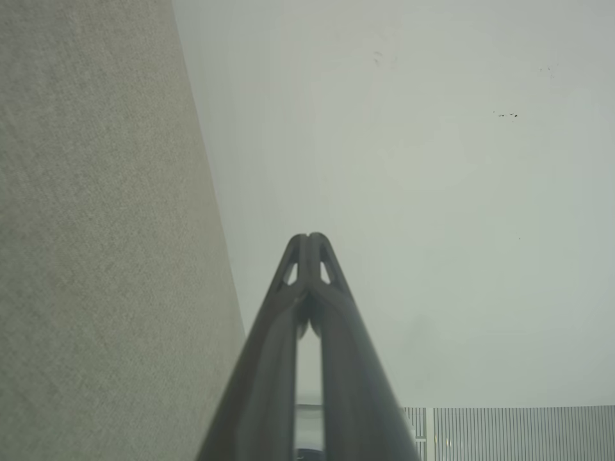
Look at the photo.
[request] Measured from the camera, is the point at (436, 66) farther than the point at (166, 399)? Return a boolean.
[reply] true
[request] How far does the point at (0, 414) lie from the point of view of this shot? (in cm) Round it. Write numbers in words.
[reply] thirteen centimetres
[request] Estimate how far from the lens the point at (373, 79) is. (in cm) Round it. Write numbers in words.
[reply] fifty-one centimetres
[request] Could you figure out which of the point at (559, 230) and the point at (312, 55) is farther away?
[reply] the point at (559, 230)
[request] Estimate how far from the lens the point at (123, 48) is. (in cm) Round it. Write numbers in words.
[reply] twenty centimetres
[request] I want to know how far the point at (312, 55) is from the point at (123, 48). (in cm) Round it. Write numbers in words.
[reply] thirty-six centimetres
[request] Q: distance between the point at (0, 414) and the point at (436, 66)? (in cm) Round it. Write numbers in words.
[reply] sixty-one centimetres
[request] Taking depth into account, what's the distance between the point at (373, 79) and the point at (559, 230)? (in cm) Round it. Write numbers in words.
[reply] fifty centimetres
